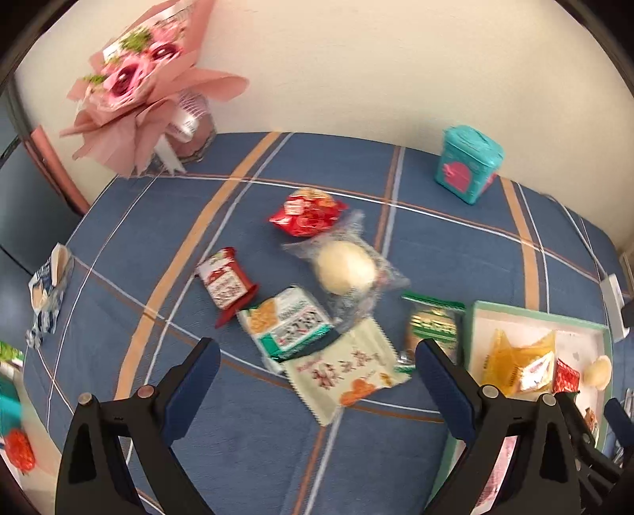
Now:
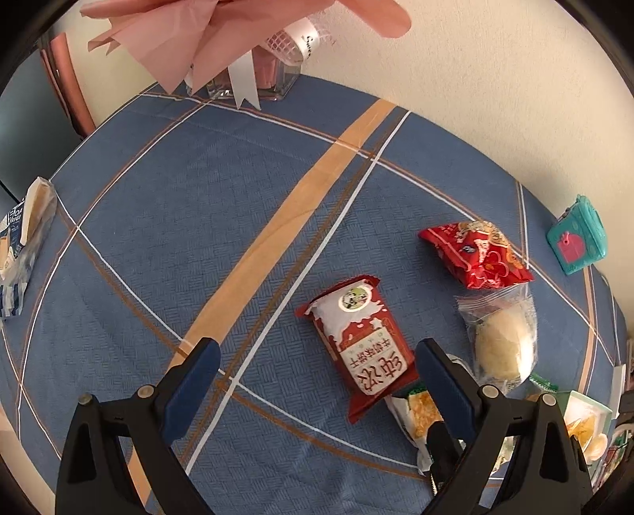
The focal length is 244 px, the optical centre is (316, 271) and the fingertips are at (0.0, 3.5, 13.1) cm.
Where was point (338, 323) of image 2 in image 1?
[206, 273]
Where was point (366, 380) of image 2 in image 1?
[220, 299]
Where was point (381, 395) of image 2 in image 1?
[230, 308]
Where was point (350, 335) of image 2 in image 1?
[212, 278]
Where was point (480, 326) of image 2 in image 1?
[311, 258]
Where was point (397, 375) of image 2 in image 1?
[239, 295]
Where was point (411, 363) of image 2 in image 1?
[250, 288]
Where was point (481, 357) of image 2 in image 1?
[323, 282]
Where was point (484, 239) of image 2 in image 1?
[296, 199]
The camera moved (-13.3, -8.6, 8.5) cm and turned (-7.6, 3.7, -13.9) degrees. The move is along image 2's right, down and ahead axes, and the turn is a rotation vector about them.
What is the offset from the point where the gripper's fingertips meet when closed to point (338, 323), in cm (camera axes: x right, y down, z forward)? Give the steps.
In image 1: (206, 273)
Lens distortion: too large to triangulate
Depth by eye ≈ 13.5 cm
Right of the camera = (x - centre x) × depth / focal length = (338 - 316) × 13.5 / 244 = 1.2 cm
Down from the camera = (y - centre y) × depth / focal length = (323 - 271) × 13.5 / 244 = 2.9 cm
From the fingertips = (right, down, depth) - fingertips = (1.2, 2.9, 13.5) - (0.0, 3.5, 13.1) = (1.2, -0.6, 0.4) cm
Would closing now pinch that exact spot? maybe
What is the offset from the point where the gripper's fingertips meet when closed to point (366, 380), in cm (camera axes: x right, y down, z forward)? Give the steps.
In image 1: (220, 299)
Lens distortion: too large to triangulate
Depth by eye ≈ 12.5 cm
Right of the camera ≈ 2.8 cm
Down from the camera ≈ 6.0 cm
From the fingertips = (right, down, depth) - fingertips = (2.8, 6.0, 12.5) - (0.0, 3.5, 13.1) = (2.8, 2.5, -0.6) cm
Would closing now pinch that exact spot? no
